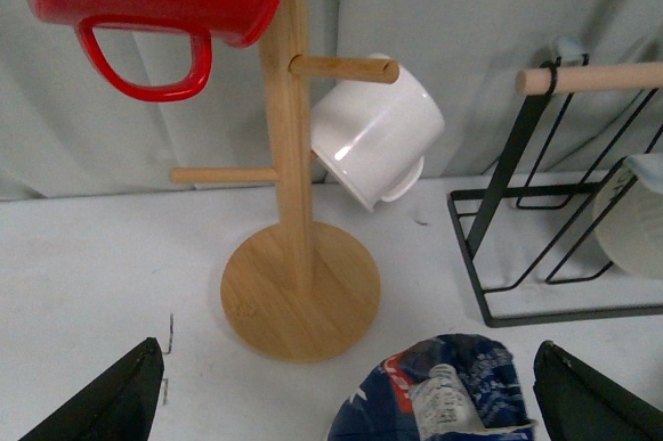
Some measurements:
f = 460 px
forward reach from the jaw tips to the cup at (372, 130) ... 0.167 m
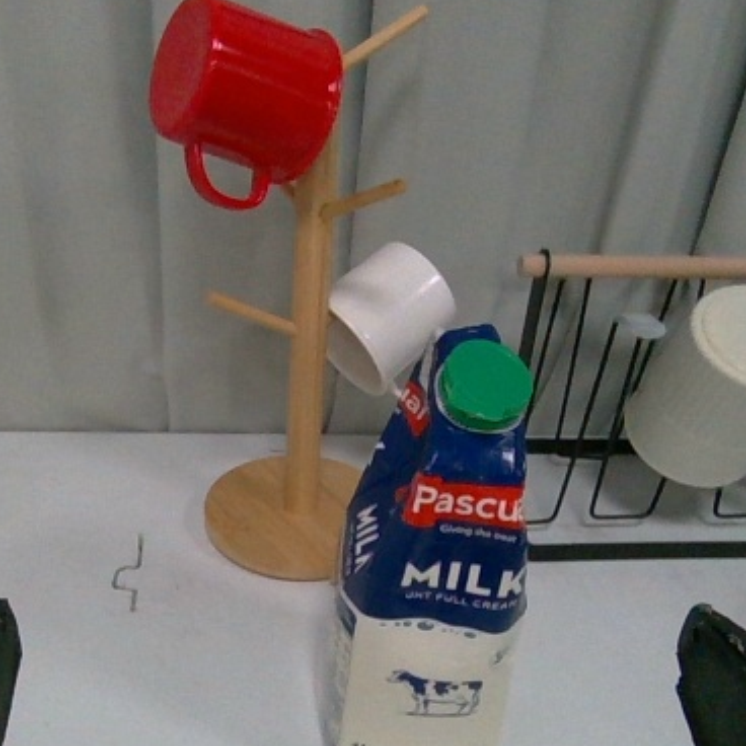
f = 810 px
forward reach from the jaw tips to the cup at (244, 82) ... 0.306 m
